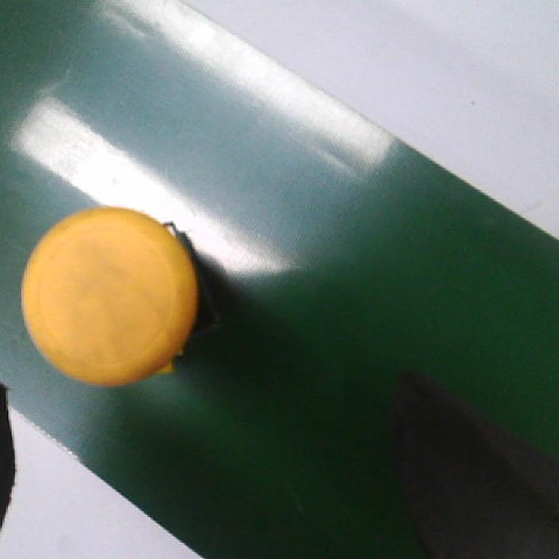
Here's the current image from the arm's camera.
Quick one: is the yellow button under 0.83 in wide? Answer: no
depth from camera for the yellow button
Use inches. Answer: 4.4
